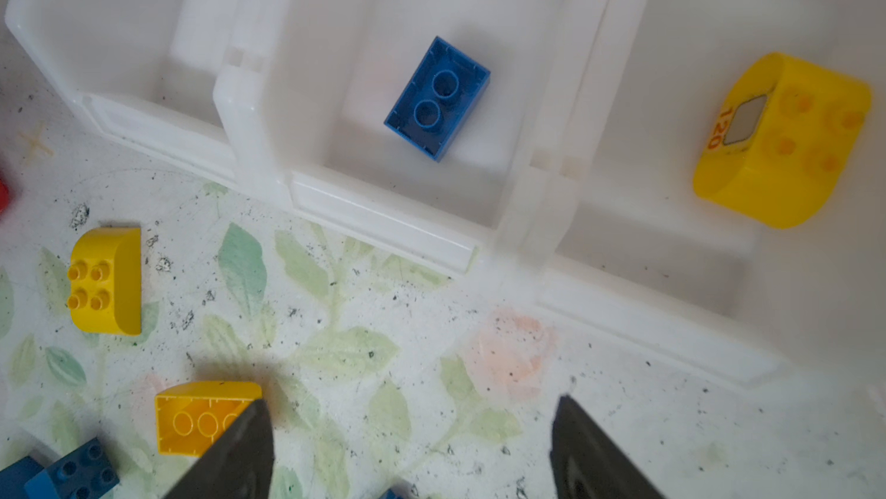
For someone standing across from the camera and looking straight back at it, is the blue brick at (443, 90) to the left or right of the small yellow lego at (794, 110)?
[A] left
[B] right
[B]
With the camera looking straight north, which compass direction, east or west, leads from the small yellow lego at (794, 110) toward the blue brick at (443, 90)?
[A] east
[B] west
[B]
